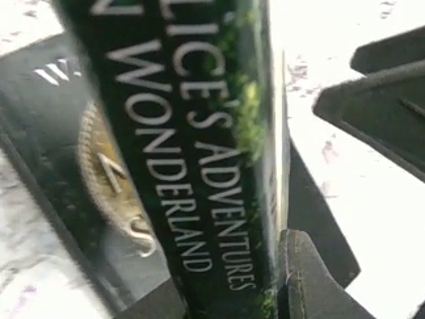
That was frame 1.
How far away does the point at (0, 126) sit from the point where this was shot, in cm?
28.0 cm
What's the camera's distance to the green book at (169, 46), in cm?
4.8 cm
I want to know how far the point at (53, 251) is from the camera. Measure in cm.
29.8 cm
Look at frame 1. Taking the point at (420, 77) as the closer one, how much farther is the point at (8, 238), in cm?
7.2 cm
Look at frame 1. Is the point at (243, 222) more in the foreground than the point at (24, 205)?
yep
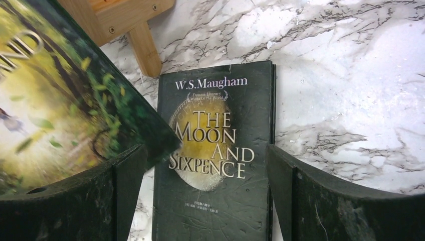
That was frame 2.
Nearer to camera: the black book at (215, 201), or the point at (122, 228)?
the point at (122, 228)
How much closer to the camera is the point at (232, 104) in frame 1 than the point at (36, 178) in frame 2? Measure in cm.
9.1 cm
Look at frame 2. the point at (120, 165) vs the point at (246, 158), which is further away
the point at (246, 158)
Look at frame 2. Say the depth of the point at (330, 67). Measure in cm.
20.6 cm
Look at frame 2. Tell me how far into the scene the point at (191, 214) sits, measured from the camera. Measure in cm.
25.0 cm
